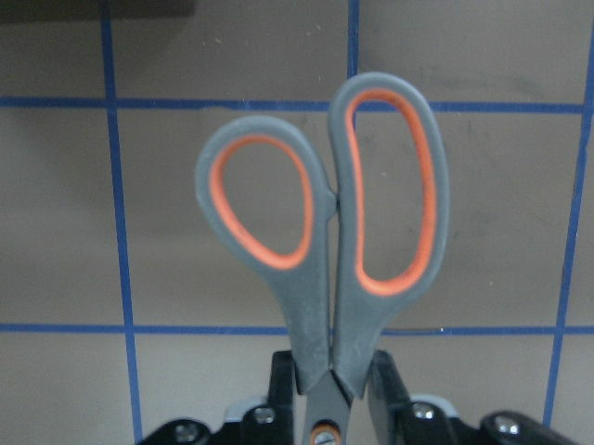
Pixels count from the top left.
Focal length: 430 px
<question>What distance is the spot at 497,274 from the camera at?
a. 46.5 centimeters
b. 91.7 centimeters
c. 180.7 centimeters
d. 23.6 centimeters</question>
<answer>a</answer>
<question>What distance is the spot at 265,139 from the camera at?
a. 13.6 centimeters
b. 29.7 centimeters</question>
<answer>a</answer>
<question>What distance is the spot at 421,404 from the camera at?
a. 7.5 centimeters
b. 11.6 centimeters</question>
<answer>b</answer>
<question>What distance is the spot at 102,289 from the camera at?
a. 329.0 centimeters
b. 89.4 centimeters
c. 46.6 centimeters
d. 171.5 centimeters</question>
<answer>c</answer>
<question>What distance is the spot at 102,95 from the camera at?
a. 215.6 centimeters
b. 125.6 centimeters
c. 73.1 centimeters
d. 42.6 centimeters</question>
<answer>d</answer>
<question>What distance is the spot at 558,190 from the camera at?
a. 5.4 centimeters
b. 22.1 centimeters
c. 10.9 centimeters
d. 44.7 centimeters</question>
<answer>d</answer>
